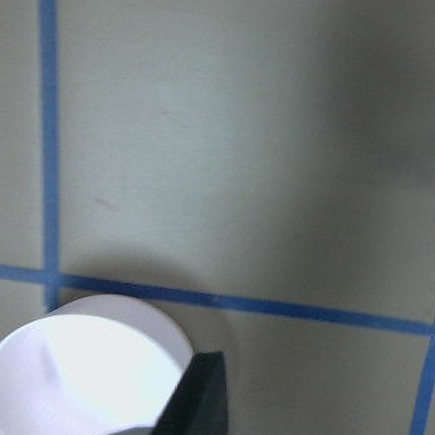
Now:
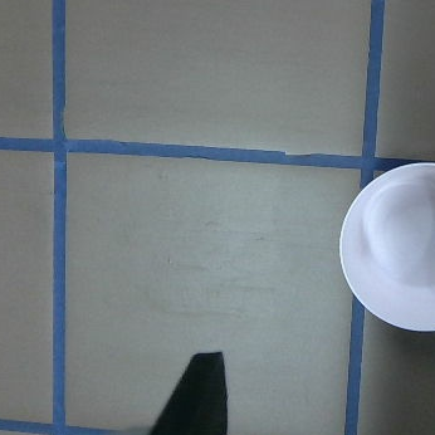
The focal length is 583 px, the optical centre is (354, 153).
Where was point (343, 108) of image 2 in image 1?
[16, 212]
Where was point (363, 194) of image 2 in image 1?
[16, 336]
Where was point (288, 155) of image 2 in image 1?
out of view
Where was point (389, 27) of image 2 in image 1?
[69, 117]
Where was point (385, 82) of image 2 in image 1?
[68, 185]
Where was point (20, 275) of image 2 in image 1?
out of view
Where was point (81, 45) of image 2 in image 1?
out of view
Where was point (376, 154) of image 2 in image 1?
[61, 268]
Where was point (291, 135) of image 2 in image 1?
out of view
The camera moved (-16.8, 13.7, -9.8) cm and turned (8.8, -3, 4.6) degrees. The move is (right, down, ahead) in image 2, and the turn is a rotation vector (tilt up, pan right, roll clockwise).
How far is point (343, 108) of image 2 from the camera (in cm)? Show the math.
Same point in image 1: (16, 212)
Lens distortion: small
With the camera's turn undone = (16, 212) rotated by (-8.8, 3, -4.6) degrees = (55, 328)
Parallax in x = 55 - 343 = -288 px
Pixels from centre = 55 - 354 = -299 px
Depth = (focal length * move right - pixels from centre * move ahead) / parallax = (583 * (-16.8) - (-299) * (-9.8)) / (-288) = (-9794.4 - 2930.2) / (-288) = -12724.6 / (-288) = 44.2 cm
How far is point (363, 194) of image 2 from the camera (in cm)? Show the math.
Same point in image 1: (16, 336)
Lens distortion: small
With the camera's turn undone = (16, 336) rotated by (-8.8, 3, -4.6) degrees = (55, 460)
Parallax in x = 55 - 363 = -308 px
Pixels from centre = 55 - 354 = -299 px
Depth = (focal length * move right - pixels from centre * move ahead) / parallax = (583 * (-16.8) - (-299) * (-9.8)) / (-308) = (-9794.4 - 2930.2) / (-308) = -12724.6 / (-308) = 41.3 cm
